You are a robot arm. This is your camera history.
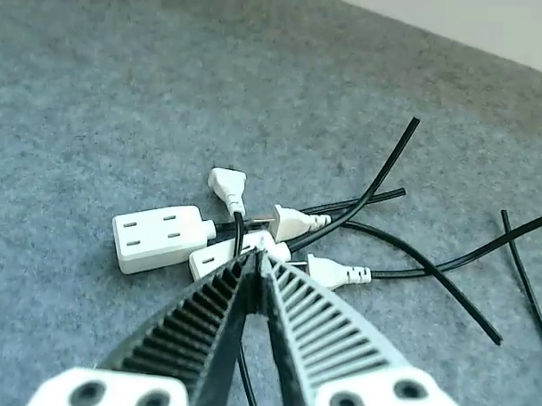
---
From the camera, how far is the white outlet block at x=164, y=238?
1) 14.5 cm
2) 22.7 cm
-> 2
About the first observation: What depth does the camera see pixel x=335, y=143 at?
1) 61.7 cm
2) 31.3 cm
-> 2
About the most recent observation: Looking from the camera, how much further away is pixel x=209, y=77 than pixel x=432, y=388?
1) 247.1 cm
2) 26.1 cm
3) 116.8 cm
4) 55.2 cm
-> 2
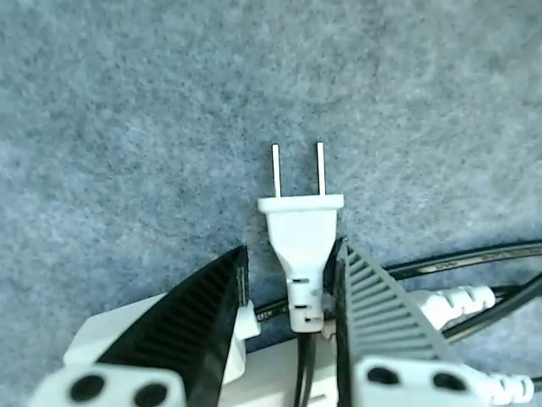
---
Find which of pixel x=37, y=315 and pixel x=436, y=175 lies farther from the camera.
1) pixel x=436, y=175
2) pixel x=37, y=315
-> 2
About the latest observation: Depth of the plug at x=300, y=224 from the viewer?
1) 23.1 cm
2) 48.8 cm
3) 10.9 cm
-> 3
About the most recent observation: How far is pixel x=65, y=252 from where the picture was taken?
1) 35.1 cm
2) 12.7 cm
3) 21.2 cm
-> 2
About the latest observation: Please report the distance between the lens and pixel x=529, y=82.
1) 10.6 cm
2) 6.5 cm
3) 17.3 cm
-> 1
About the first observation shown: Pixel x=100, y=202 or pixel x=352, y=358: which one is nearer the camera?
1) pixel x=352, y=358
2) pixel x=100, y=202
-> 1
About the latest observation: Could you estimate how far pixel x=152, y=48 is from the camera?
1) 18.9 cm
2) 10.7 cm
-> 2
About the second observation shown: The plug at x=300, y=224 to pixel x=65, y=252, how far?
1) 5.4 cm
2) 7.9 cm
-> 2
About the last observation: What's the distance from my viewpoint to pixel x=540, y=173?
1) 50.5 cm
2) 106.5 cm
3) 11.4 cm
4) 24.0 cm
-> 3
